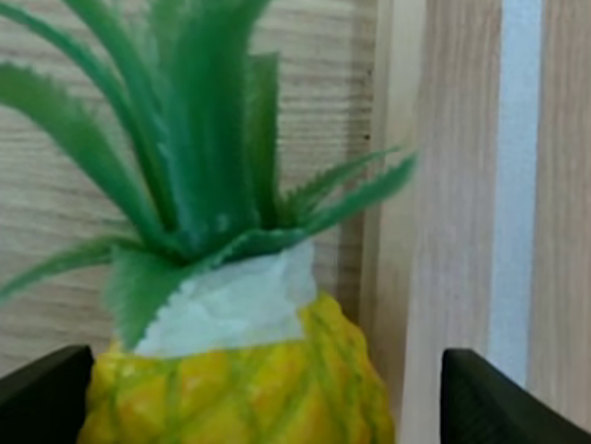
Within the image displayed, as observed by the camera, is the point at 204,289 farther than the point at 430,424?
No

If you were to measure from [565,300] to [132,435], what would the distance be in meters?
0.12

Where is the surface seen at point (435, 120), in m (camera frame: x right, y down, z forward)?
(0.037, -0.027, 0.159)

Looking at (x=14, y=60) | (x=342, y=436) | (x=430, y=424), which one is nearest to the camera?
(x=342, y=436)

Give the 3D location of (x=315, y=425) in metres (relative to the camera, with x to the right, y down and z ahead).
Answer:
(0.003, 0.030, 0.091)

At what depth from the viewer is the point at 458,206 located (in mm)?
160

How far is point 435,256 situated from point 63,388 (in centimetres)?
9.6

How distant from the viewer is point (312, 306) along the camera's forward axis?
101 mm

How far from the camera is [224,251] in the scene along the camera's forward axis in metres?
0.10

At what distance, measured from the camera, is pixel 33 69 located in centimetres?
14.0

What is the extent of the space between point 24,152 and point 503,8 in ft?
0.42

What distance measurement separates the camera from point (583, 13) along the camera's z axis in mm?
163

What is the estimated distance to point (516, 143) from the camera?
16.2 centimetres

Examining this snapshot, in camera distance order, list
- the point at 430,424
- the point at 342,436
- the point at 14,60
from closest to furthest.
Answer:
the point at 342,436 < the point at 14,60 < the point at 430,424

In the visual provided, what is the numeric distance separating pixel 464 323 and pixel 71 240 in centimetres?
10.1

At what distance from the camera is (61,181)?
142 millimetres

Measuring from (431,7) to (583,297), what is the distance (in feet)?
0.30

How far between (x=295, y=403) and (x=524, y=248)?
0.318 ft

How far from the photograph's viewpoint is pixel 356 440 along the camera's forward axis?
0.10 meters

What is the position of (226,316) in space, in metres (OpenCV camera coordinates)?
(-0.010, 0.014, 0.095)

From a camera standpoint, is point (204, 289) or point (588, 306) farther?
point (588, 306)

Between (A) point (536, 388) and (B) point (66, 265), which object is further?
(A) point (536, 388)

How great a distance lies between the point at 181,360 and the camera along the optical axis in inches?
3.70
